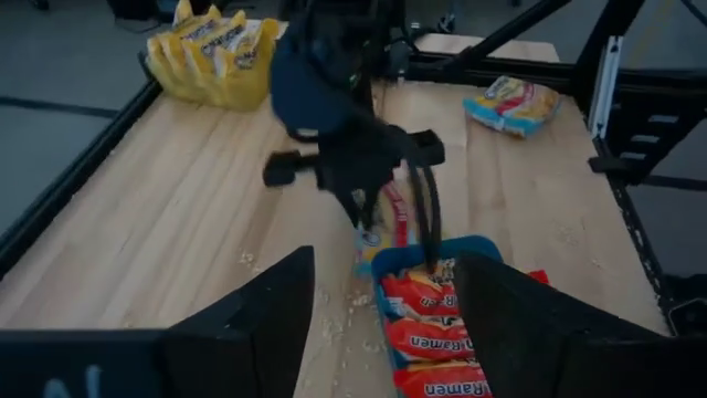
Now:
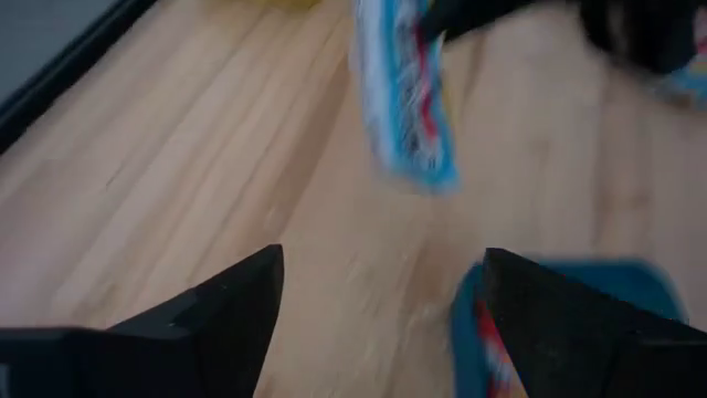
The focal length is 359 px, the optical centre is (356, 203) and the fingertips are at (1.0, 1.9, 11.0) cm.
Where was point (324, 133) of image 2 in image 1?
[276, 195]
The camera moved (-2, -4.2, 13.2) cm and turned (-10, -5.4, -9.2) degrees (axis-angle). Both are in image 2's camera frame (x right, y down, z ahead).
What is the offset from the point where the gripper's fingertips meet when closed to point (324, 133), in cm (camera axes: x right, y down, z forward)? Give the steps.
Match in image 1: (276, 195)
Lens distortion: small, but the parallax is too slight for a reliable depth
Estimated depth ≈ 34.7 cm
Right of the camera = (x − centre x) × depth ÷ focal length = (324 − 356) × 34.7 ÷ 359 = -3.1 cm
Down from the camera = (y − centre y) × depth ÷ focal length = (133 − 203) × 34.7 ÷ 359 = -6.8 cm
Offset = (right, down, depth) − fingertips = (-3.1, -6.8, 34.7) − (1.0, 1.9, 11.0) = (-4.1, -8.7, 23.7) cm
Between the fingers? no
